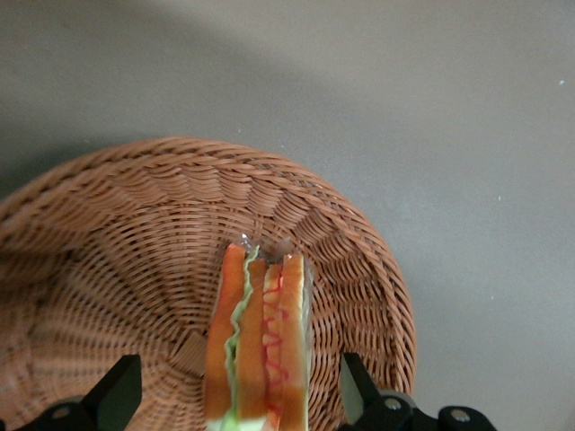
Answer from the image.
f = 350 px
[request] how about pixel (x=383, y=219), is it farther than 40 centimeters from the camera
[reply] No
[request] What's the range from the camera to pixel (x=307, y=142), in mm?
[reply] 256 millimeters
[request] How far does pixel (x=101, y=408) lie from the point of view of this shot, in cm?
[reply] 10.8 centimeters
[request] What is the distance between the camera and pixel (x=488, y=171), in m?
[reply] 0.288 meters
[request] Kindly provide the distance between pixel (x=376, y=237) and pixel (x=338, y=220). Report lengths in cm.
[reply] 2.7 centimeters
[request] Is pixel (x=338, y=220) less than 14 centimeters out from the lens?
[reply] No
